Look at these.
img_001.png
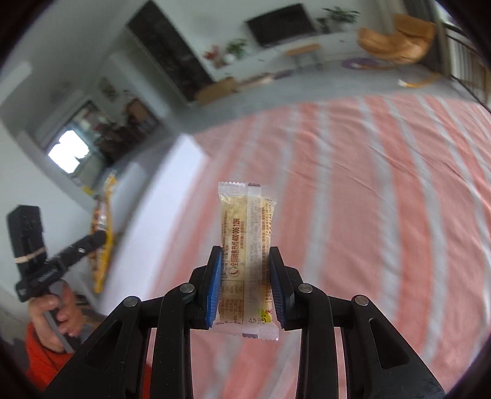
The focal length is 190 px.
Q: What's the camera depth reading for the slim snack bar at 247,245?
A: 5 inches
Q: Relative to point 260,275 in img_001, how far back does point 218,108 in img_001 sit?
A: 88 inches
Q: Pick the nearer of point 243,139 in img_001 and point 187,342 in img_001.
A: point 187,342 in img_001
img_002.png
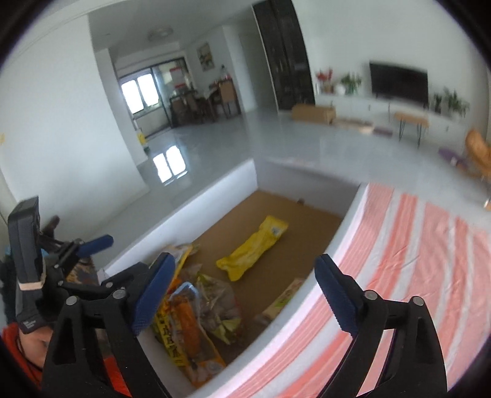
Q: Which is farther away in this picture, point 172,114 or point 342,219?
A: point 172,114
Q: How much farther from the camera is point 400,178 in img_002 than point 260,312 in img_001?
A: 43 inches
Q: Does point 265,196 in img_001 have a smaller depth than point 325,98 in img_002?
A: yep
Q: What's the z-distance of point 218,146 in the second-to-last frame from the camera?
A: 21 inches
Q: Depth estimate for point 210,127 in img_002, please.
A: 141 inches
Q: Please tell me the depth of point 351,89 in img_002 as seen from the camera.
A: 80 inches
